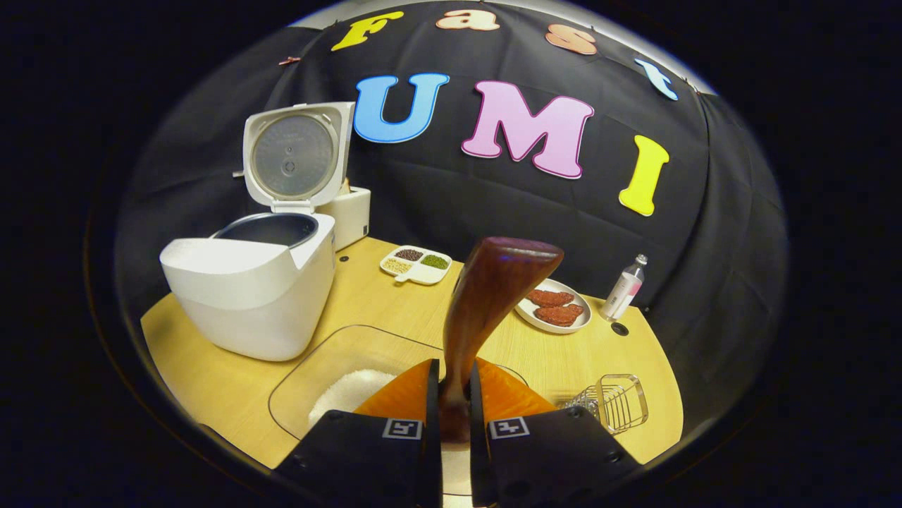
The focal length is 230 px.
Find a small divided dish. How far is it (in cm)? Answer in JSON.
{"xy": [409, 259], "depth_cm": 56.6}
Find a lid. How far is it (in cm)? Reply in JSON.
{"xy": [299, 135], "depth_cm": 27.6}
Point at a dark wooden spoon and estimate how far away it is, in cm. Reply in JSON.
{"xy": [509, 263], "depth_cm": 7.6}
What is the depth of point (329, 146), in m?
0.304
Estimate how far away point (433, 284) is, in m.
0.502
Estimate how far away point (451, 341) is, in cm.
9.6
